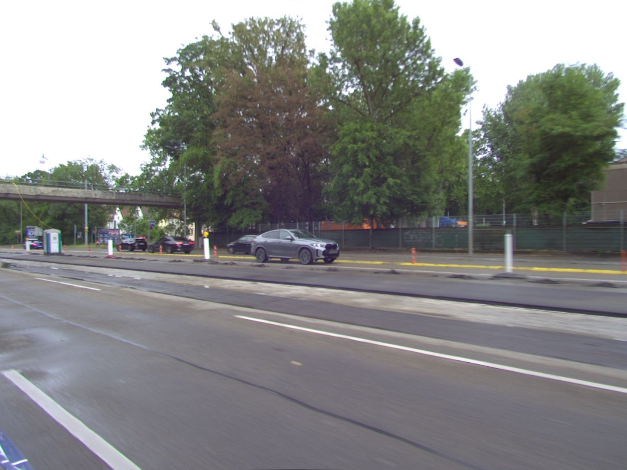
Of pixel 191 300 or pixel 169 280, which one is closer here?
pixel 191 300

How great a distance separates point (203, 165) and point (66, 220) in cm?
4981

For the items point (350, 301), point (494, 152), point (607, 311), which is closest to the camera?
point (607, 311)

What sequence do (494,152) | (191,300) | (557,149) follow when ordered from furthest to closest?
(494,152), (557,149), (191,300)

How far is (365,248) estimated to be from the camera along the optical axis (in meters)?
30.6

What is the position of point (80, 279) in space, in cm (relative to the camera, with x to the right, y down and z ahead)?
(-1013, 187, 1657)

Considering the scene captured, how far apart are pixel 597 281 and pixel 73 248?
257 feet

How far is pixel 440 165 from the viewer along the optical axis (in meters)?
37.1

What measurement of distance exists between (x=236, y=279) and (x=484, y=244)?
17.6m

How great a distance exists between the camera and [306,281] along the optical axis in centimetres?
1256

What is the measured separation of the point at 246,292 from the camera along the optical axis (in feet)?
37.0

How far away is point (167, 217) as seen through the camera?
182ft

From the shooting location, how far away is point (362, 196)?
27.6 m

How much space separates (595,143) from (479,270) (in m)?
12.1

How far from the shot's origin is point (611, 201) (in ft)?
123

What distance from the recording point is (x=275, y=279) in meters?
13.5

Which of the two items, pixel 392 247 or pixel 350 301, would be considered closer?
pixel 350 301

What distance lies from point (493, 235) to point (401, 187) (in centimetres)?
684

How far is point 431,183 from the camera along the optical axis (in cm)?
2710

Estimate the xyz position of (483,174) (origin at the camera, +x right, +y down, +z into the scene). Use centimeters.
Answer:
(3414, -1177, 8023)

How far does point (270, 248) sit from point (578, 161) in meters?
16.0

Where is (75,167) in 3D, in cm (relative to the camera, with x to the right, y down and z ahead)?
(-4164, -1145, 6655)

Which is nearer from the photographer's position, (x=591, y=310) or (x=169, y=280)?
(x=591, y=310)
